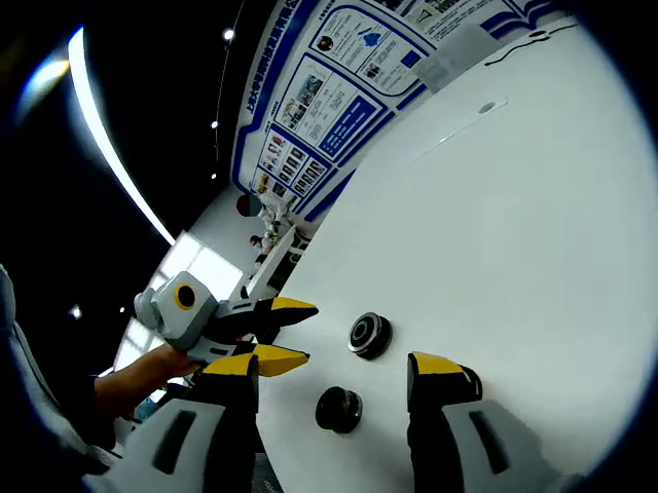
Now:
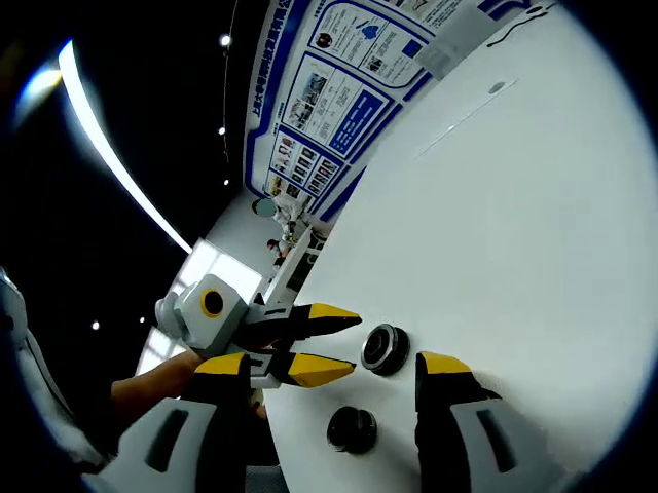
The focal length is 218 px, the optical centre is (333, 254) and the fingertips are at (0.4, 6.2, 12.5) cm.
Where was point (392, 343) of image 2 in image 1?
[376, 330]
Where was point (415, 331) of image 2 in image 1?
[399, 320]
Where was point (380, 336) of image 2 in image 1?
[366, 323]
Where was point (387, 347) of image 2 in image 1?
[371, 333]
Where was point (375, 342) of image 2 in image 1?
[361, 328]
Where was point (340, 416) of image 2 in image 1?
[329, 396]
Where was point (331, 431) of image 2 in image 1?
[320, 410]
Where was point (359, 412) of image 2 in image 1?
[346, 393]
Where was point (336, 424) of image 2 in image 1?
[325, 403]
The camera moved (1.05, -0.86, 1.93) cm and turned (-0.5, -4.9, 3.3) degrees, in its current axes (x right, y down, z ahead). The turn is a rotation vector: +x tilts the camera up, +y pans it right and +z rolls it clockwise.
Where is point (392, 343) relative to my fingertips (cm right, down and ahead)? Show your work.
In image 1: (376, 330)
Lens distortion: too large to triangulate
Depth ≈ 15.0 cm
Right of the camera ≈ 4.5 cm
Down from the camera ≈ 6.7 cm
Offset = (right, down, depth) − fingertips = (4.5, 6.7, 15.0) − (0.4, 6.2, 12.5) = (4.1, 0.5, 2.5) cm
Would the fingertips close on that exact spot? no
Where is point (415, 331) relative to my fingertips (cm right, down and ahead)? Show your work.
In image 1: (399, 320)
Lens distortion: too large to triangulate
Depth ≈ 16.0 cm
Right of the camera ≈ 6.7 cm
Down from the camera ≈ 6.3 cm
Offset = (right, down, depth) − fingertips = (6.7, 6.3, 16.0) − (0.4, 6.2, 12.5) = (6.3, 0.1, 3.5) cm
Would the fingertips close on that exact spot? no
